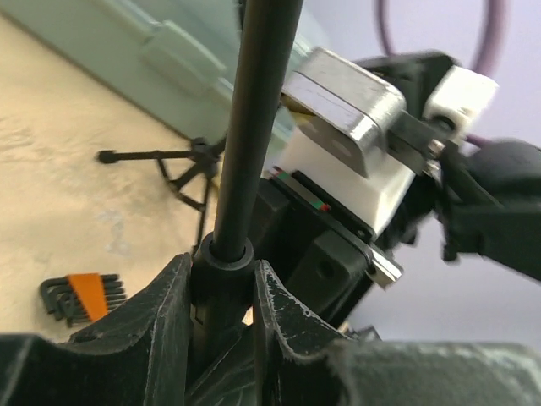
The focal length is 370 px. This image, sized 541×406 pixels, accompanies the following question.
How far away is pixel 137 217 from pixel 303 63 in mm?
322

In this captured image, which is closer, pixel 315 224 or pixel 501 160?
pixel 315 224

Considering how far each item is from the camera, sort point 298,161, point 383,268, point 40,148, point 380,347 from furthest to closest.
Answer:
point 40,148, point 298,161, point 383,268, point 380,347

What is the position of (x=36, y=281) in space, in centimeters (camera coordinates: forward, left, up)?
(29.1, 19.7, -6.6)

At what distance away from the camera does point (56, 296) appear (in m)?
0.284

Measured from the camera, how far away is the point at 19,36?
40.3 cm

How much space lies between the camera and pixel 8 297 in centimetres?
27.0

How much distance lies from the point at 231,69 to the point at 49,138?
0.232m

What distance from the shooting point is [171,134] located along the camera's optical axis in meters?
0.528

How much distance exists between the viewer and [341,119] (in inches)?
5.11

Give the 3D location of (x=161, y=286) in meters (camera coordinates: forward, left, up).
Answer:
(0.103, 0.032, -0.024)

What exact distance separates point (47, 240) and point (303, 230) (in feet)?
0.862

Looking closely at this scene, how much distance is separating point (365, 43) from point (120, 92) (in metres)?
0.401

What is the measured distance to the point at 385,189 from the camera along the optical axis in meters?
0.160

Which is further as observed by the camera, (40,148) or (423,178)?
(40,148)

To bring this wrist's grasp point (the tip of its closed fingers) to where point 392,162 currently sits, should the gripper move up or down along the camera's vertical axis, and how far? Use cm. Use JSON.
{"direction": "up", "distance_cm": 4.2}

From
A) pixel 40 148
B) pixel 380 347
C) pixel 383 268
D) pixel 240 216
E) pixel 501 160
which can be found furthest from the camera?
pixel 40 148

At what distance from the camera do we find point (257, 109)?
0.090 meters

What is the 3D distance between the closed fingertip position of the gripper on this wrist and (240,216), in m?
0.043

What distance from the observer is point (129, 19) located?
0.393m

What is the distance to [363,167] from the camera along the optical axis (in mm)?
151

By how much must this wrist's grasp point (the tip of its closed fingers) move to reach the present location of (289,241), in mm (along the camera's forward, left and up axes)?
(28, -27, 7)

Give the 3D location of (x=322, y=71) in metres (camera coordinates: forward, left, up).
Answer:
(0.136, -0.019, 0.048)

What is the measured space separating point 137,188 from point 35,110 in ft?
0.446

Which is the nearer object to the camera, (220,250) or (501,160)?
(220,250)

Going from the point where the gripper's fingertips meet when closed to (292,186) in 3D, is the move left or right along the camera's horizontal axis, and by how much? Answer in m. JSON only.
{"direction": "right", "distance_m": 0.028}

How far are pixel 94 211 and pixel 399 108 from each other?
13.07 inches
